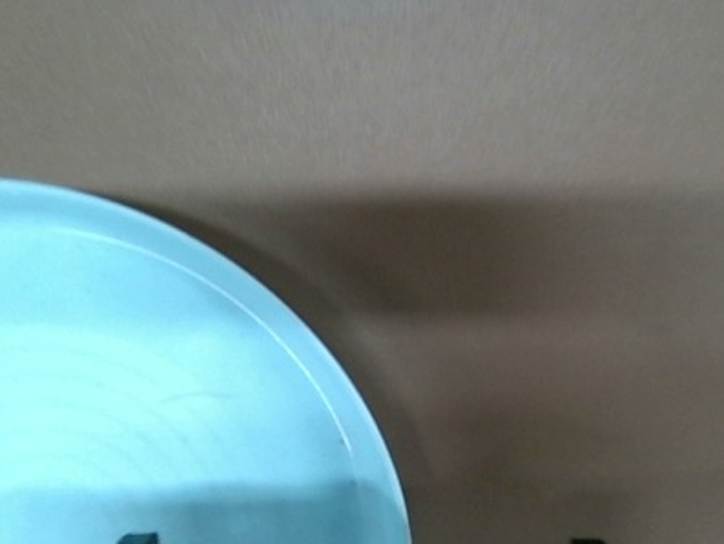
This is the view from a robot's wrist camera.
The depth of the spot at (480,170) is 15.9 centimetres.
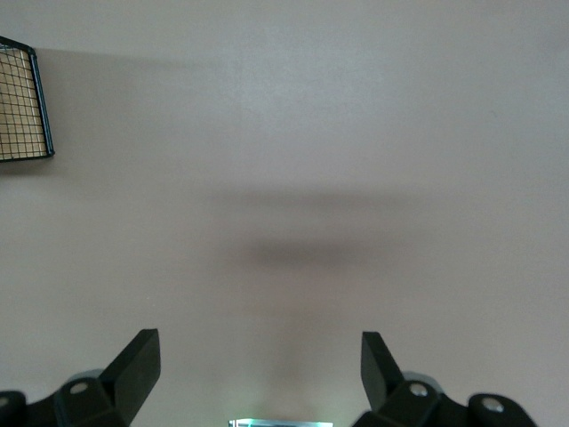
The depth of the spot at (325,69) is 48.9 centimetres.
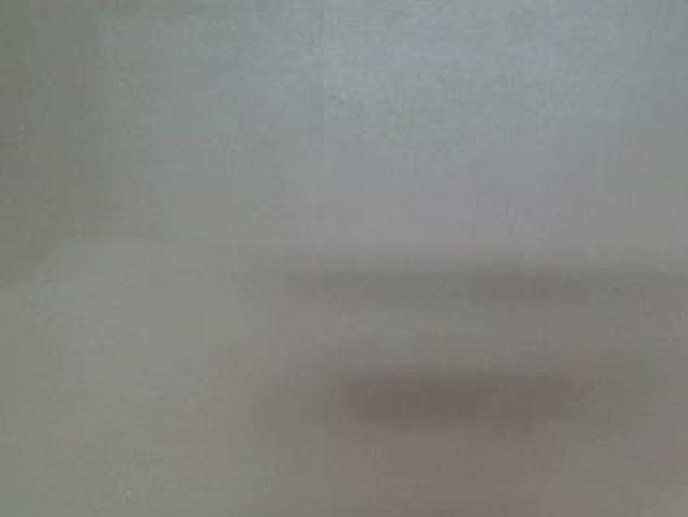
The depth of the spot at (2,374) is 58.7 centimetres.
